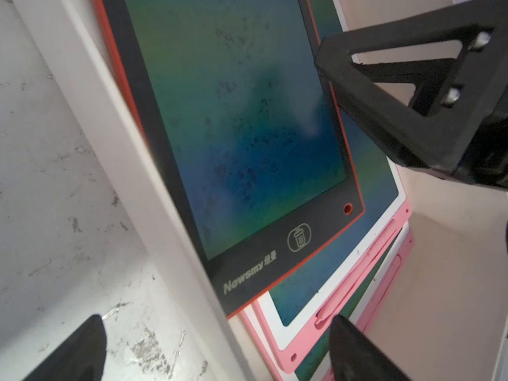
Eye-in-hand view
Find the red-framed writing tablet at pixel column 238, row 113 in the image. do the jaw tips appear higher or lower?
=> In the image, the jaw tips appear lower than the red-framed writing tablet at pixel column 238, row 113.
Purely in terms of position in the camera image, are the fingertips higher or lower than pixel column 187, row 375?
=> The fingertips are higher in the camera image.
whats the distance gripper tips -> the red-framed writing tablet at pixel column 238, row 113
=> Around 0.084 meters, I'd say.
